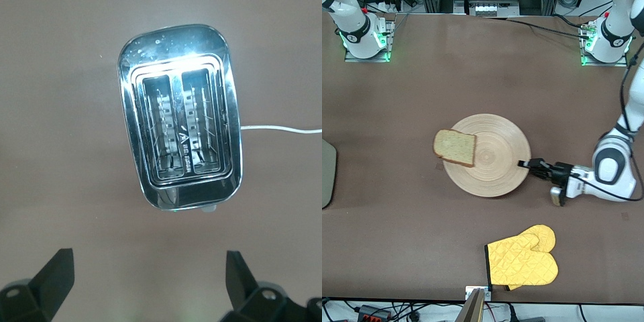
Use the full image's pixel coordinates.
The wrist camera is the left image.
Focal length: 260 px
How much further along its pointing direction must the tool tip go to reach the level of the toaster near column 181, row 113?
20.5 centimeters
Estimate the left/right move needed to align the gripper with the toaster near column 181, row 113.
right by 2.9 centimeters
